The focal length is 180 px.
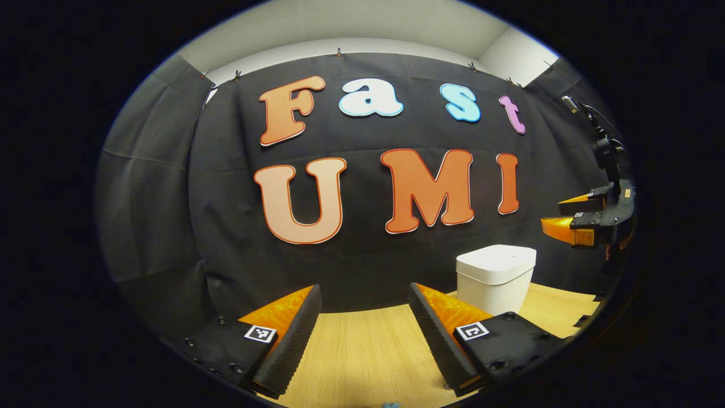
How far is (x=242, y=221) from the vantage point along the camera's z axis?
0.602 metres

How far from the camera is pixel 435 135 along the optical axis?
0.600m

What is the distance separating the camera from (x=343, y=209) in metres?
0.615

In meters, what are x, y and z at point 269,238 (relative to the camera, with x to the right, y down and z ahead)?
(-0.359, 0.130, 0.623)

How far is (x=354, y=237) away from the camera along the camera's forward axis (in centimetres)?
61.7

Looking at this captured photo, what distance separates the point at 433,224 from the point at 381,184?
24.7cm

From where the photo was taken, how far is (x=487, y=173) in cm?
59.9

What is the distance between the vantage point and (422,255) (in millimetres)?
625

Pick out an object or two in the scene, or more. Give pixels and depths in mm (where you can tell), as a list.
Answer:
- bin (494, 277): 321 mm
- table (369, 352)

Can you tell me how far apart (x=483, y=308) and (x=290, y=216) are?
0.697m

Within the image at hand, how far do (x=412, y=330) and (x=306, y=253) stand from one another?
0.493 metres

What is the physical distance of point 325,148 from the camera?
2.008ft

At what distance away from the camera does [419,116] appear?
1.962ft

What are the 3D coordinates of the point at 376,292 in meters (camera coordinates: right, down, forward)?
(0.050, 0.366, 0.625)

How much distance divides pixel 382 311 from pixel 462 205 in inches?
22.60
